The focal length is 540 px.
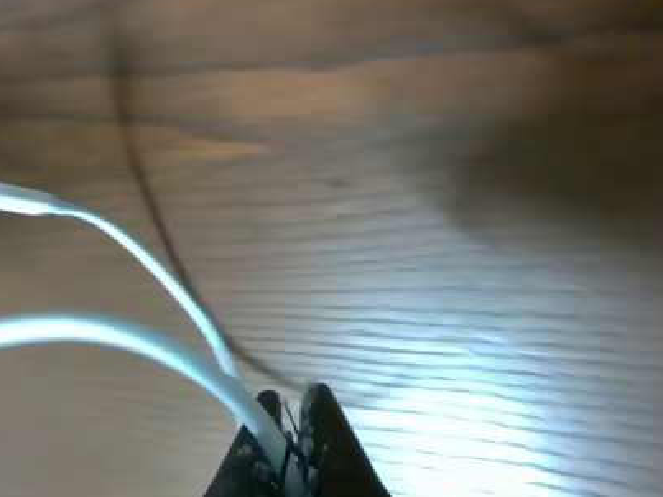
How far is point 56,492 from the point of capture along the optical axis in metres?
0.228

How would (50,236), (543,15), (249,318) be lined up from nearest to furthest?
(543,15) < (249,318) < (50,236)

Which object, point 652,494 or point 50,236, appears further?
point 50,236

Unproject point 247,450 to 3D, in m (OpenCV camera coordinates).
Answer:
(-0.012, 0.029, 0.076)

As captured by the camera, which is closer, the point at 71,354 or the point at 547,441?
the point at 547,441

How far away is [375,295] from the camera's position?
149mm

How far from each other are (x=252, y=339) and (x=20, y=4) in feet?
0.473

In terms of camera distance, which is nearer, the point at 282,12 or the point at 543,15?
the point at 543,15

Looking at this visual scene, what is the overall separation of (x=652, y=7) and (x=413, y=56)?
0.048m

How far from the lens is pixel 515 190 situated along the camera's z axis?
5.12 inches

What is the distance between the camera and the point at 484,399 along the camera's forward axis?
0.143m

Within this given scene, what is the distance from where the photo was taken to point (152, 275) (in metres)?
0.179

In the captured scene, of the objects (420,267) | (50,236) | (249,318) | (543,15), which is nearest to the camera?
(543,15)

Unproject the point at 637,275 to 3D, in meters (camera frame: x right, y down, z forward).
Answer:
(0.067, 0.006, 0.124)

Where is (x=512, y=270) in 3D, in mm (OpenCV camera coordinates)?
(43, 5, 134)

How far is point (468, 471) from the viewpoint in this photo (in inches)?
5.86

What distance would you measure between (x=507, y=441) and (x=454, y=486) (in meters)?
0.021

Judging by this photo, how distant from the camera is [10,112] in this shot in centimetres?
19.2

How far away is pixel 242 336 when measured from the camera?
170mm

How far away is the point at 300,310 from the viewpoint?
15.9 cm

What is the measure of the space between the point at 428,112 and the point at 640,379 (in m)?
0.079

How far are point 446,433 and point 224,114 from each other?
110mm
